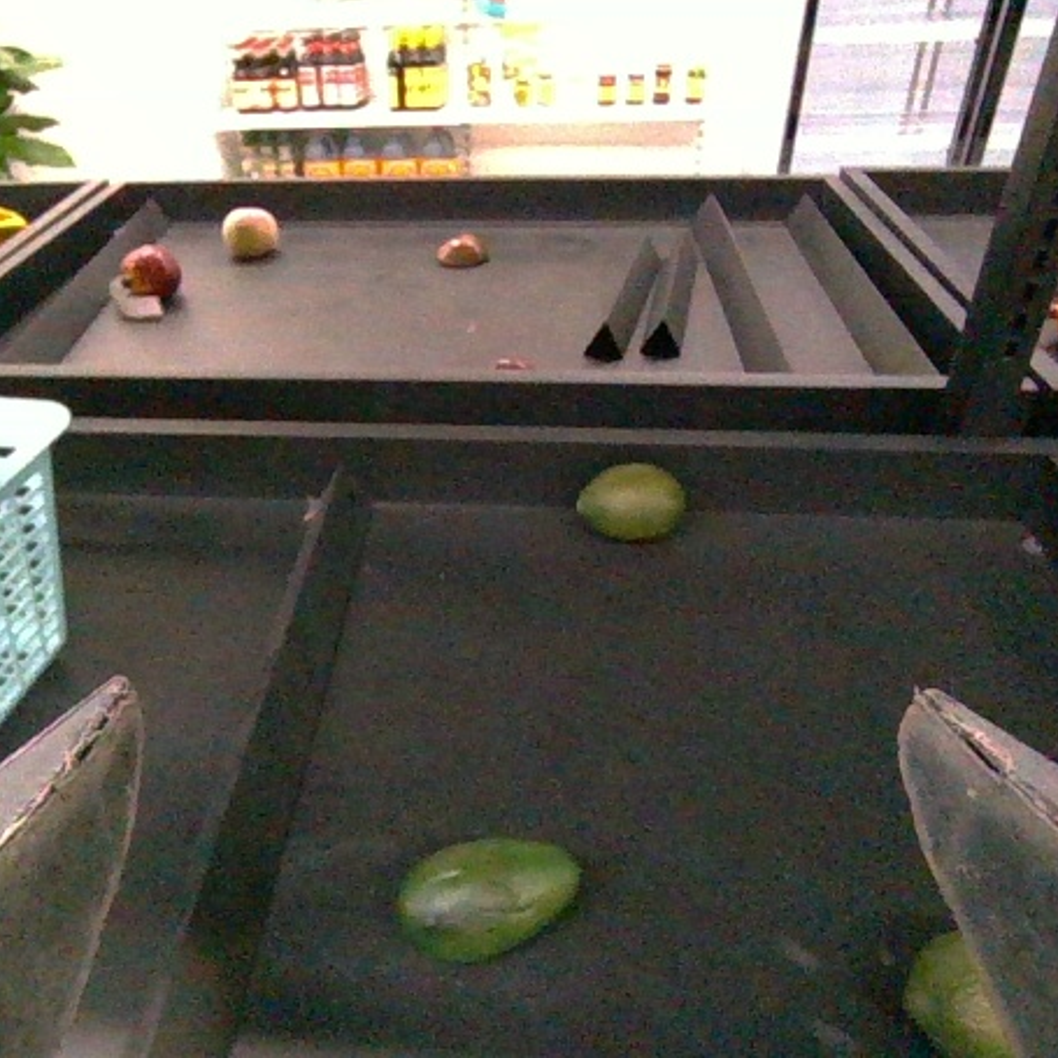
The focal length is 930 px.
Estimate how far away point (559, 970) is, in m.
0.48
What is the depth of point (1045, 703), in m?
0.63
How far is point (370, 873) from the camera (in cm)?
53.8
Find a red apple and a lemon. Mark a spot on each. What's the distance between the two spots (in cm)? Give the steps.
Red apple: pixel (152, 273), depth ≈ 118.5 cm
Lemon: pixel (633, 501), depth ≈ 78.5 cm
Difference in the image plane ≈ 61.2 cm
Depth difference = 118.5 - 78.5 = 40.0 cm
Total distance = √(difference in the image plane² + depth difference²) = √(61.2² + 40.0²) = 73.1 cm
